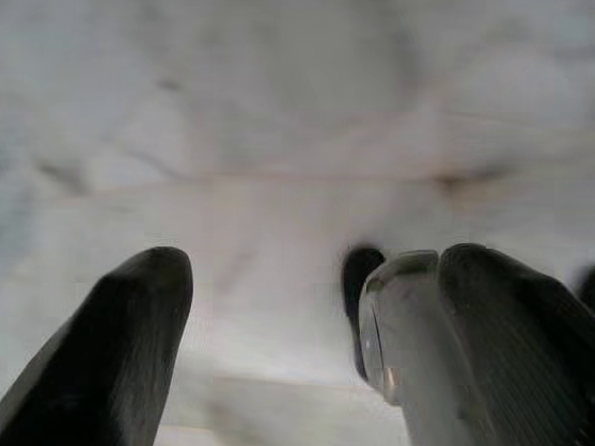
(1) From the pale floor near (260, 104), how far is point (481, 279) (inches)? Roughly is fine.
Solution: about 27 inches
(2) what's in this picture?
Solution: two dark gripper fingers are over a blurry, pale marbled surface, with a clear, shiny object by the right finger.
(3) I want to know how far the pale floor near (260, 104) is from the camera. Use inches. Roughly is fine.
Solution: about 29 inches
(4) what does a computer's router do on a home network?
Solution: passes data between devices and the internet
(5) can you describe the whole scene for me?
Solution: the view looks down at a pale, marbled surface with a few faint lines running across it, and it's all rather blurry. dark gripper fingers come in from the bottom left and bottom right. a see-through, glossy object sits against the right one, with a dark shape just beside it.
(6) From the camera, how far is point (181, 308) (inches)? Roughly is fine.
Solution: about 4 inches
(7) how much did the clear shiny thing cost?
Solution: i can't tell its price from a photo.
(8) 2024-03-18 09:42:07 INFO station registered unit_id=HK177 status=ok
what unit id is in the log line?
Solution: the unit id is HK177.
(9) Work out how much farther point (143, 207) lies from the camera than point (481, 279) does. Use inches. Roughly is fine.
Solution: about 26 inches
